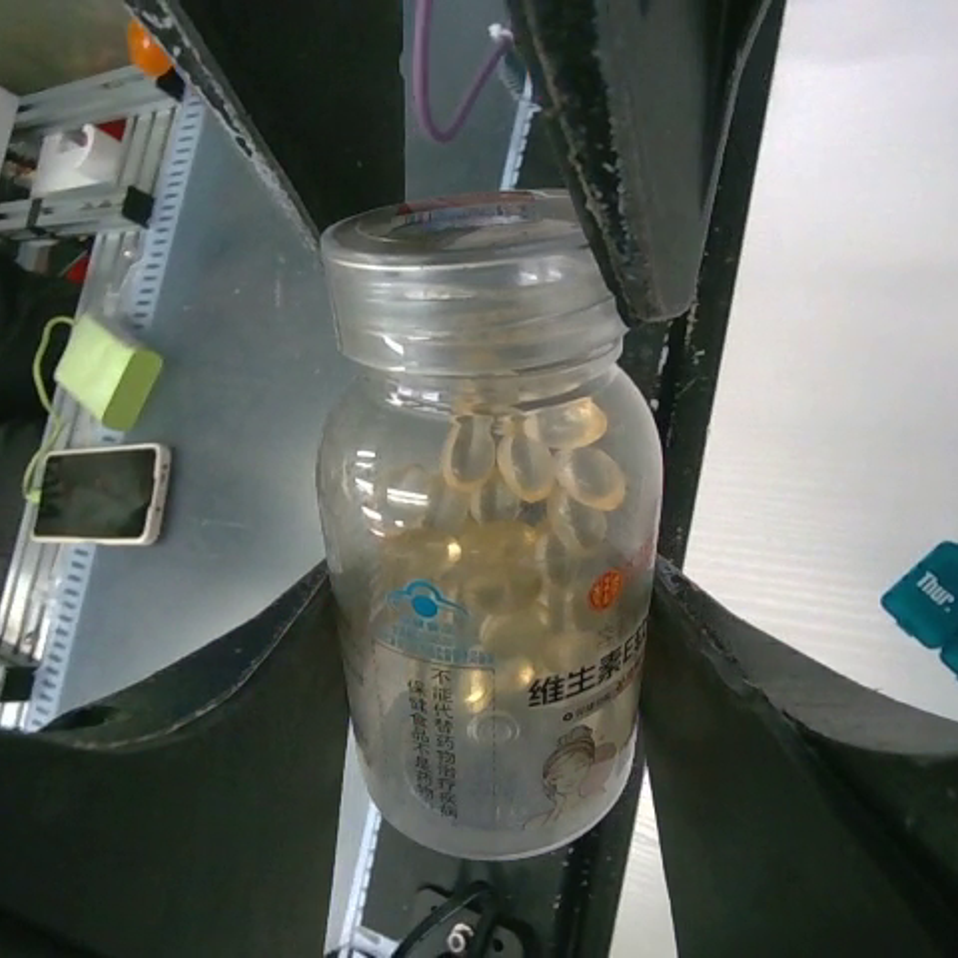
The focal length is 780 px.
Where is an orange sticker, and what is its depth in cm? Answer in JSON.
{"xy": [607, 587], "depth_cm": 10.7}
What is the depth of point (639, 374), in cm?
41.9
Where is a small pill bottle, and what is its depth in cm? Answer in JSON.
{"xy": [491, 468], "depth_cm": 9.7}
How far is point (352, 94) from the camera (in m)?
0.105
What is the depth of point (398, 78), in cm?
11.2
